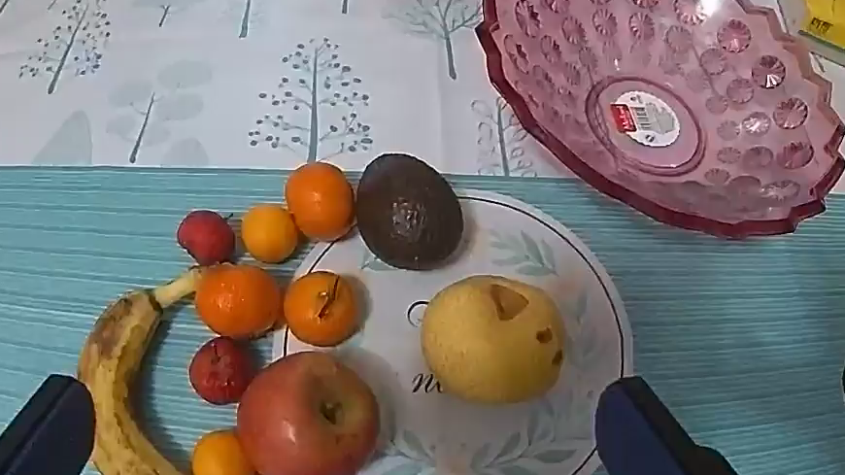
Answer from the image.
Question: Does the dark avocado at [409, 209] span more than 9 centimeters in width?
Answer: no

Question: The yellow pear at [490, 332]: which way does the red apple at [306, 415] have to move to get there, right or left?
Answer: right

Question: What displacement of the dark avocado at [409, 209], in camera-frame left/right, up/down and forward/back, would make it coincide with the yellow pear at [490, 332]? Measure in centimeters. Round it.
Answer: right: 3 centimeters, down: 6 centimeters and back: 5 centimeters

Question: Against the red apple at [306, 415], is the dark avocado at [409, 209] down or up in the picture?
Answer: up

